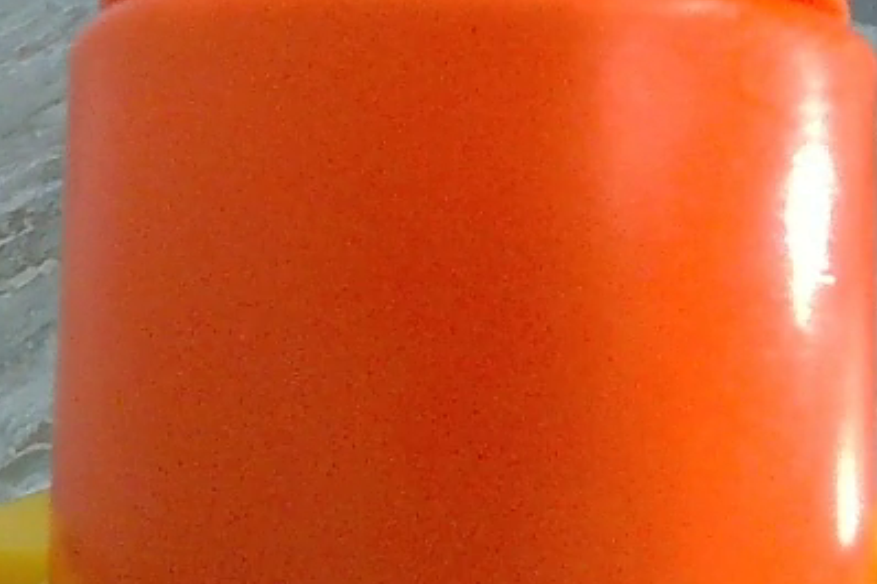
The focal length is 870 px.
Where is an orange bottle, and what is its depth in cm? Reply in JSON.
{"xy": [463, 391], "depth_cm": 4.4}
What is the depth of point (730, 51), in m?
0.04
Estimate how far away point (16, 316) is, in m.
0.37
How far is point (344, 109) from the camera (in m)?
0.04
